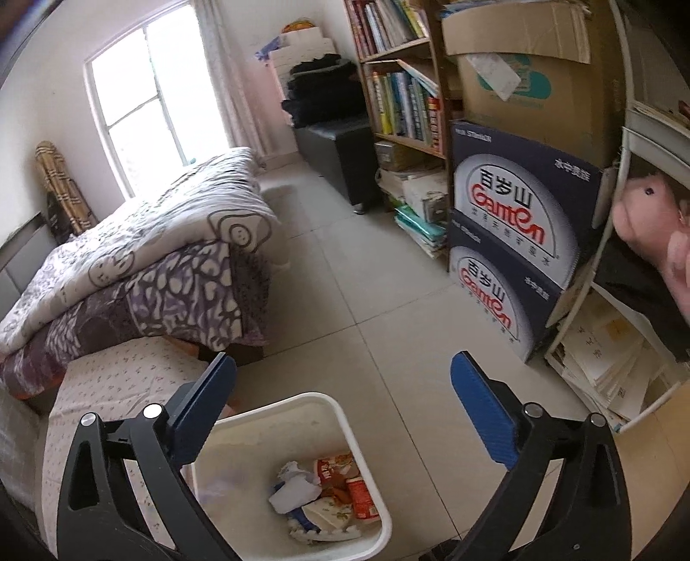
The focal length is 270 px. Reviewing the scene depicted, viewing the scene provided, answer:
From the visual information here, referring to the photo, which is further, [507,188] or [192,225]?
[192,225]

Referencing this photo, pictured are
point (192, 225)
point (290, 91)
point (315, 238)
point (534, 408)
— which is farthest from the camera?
point (290, 91)

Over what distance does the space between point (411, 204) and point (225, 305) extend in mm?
634

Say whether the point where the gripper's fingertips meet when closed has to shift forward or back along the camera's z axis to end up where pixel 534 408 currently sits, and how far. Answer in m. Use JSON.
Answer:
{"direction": "back", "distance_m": 0.068}

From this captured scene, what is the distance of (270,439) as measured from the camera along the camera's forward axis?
0.346 meters

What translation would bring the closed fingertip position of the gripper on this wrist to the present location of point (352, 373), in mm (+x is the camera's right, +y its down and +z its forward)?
(16, 183, 493)

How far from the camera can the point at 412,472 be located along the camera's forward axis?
1.359 ft

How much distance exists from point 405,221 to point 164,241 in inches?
28.33

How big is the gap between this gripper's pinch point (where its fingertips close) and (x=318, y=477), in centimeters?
41.2

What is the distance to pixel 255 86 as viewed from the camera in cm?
174.1

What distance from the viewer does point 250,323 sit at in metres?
0.532

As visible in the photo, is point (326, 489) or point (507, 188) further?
point (507, 188)

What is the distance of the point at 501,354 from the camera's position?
1.826 feet

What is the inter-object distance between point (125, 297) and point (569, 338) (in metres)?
1.003

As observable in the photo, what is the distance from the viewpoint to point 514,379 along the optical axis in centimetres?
49.9

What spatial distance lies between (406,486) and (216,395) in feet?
1.631

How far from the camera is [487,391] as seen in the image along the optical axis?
0.076m

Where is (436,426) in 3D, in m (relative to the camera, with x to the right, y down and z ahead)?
(0.191, 0.302, 0.477)

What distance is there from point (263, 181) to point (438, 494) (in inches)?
87.25

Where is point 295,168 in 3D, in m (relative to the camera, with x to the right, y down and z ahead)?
(-0.416, -0.950, 2.063)

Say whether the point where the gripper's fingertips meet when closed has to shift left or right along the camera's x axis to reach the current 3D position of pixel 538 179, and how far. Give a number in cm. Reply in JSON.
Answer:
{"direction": "right", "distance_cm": 32.3}

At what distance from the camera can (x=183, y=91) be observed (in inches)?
62.44

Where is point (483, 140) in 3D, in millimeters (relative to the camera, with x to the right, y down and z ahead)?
(272, -281, 420)

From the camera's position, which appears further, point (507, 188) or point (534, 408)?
point (507, 188)

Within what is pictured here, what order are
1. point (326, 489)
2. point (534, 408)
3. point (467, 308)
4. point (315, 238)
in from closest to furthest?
point (534, 408) < point (326, 489) < point (467, 308) < point (315, 238)

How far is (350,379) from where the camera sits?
0.608 meters

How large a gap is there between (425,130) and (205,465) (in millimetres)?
894
